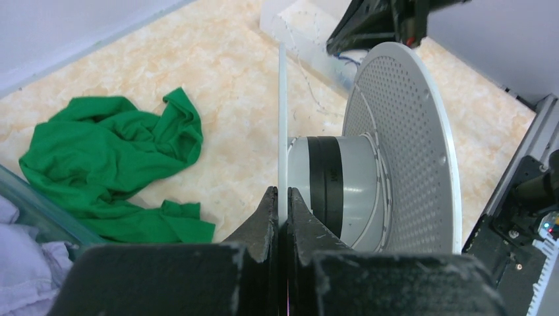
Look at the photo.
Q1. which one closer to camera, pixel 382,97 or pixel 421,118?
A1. Pixel 421,118

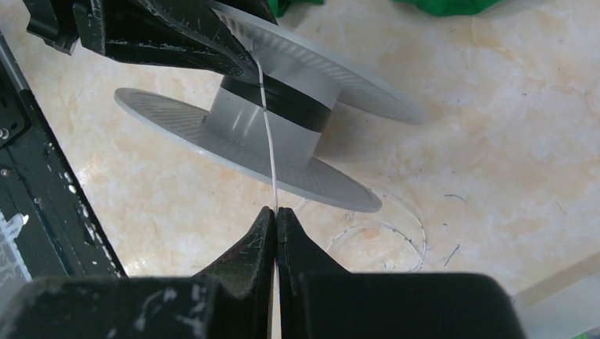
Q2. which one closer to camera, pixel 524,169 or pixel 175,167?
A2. Pixel 524,169

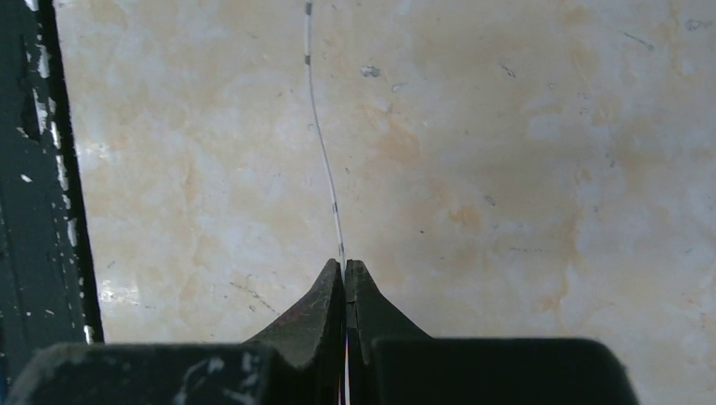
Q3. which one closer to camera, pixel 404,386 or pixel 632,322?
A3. Pixel 404,386

